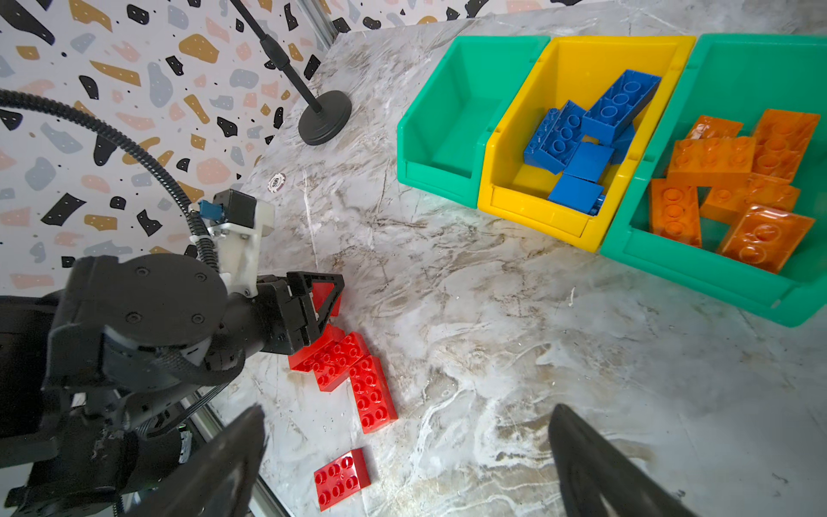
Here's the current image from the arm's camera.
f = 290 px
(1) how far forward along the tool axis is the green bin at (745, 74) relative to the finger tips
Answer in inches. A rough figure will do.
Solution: ~8 inches.
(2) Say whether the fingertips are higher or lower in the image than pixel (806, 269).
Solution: Lower.
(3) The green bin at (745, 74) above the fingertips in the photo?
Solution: Yes.
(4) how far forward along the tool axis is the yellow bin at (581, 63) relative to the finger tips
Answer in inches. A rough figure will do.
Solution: ~11 inches.
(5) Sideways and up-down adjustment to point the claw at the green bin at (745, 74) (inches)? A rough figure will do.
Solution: 11 inches to the right, 4 inches up.
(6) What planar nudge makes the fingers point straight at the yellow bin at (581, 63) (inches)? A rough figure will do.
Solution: 7 inches to the right, 5 inches up.
